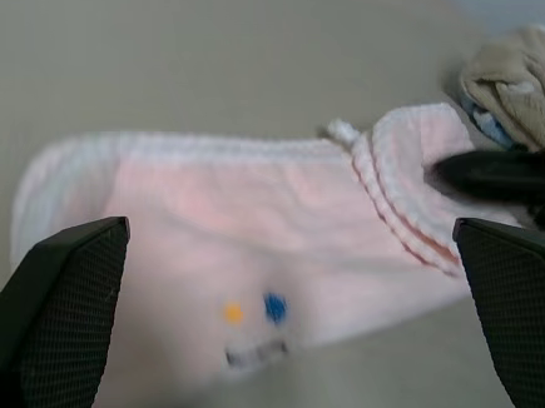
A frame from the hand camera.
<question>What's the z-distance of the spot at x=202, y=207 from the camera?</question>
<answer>22 centimetres</answer>
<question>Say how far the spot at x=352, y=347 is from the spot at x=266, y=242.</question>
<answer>6 centimetres</answer>
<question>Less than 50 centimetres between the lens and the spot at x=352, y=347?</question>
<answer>Yep</answer>
